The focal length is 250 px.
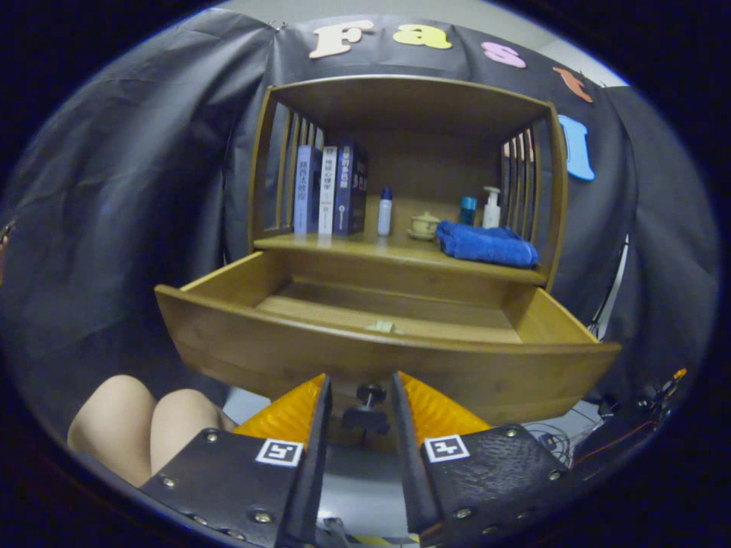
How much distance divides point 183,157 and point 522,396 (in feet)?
3.070

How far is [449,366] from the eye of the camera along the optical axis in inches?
7.01

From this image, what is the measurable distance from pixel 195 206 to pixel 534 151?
0.931 m

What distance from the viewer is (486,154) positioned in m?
0.601

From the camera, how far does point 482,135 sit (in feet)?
1.799

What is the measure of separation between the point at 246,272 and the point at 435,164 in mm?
610

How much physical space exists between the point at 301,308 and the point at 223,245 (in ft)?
1.816

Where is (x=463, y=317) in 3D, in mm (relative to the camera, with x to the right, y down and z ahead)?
(192, 95, 455)

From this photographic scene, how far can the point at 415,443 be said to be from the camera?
68mm

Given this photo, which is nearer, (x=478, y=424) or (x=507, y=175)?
(x=478, y=424)

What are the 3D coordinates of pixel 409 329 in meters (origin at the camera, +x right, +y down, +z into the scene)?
(0.074, 0.106, 0.404)

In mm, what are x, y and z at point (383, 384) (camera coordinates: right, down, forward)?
(16, 109, 194)

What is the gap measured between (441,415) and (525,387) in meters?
0.160

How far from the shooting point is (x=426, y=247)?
20.41 inches

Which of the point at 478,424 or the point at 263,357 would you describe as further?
the point at 263,357

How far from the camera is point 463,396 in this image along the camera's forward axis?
7.45 inches

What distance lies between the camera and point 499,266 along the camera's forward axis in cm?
39.5

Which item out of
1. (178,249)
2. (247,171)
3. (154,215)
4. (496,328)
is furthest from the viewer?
(247,171)

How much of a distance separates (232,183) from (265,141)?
417 millimetres

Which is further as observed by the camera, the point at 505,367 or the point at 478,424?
the point at 505,367

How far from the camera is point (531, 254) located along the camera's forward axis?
38.4 centimetres

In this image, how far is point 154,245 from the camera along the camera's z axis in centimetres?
50.4

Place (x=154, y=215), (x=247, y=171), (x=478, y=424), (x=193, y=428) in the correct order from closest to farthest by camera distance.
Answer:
1. (x=478, y=424)
2. (x=193, y=428)
3. (x=154, y=215)
4. (x=247, y=171)
